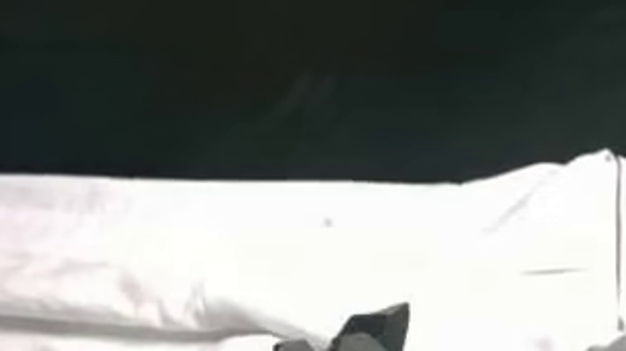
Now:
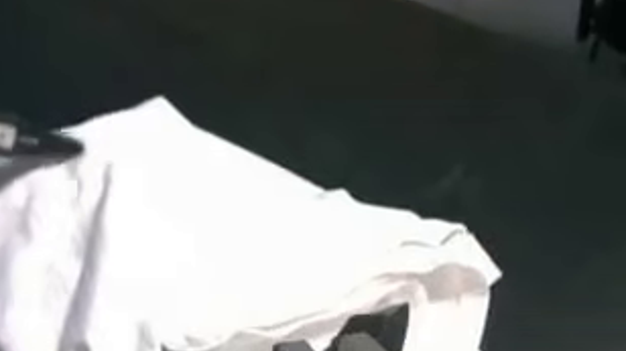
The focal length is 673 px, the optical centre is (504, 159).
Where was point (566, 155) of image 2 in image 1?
[422, 27]
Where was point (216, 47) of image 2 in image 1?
[8, 42]
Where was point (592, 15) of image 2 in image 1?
out of view
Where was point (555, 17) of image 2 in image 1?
out of view
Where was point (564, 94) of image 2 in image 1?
out of view
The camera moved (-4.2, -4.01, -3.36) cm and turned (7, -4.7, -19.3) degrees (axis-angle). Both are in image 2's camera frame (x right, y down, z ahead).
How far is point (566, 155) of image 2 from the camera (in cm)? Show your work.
Same point in image 1: (422, 27)
Lens distortion: small
Corrected for the turn = (422, 27) rotated by (-7, 4.7, 19.3) degrees = (511, 100)
Parallax in x = 511 - 566 = -55 px
Pixels from centre = 511 - 504 = 7 px
Depth = (focal length * move right - pixels from centre * move ahead) / parallax = (673 * (-4.2) - 7 * (-3.36)) / (-55) = (-2826.6 - (-23.52)) / (-55) = -2803.08 / (-55) = 51.0 cm
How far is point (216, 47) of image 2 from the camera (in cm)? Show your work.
Same point in image 1: (8, 42)
Lens distortion: too large to triangulate
Depth by eye ≈ 55.7 cm
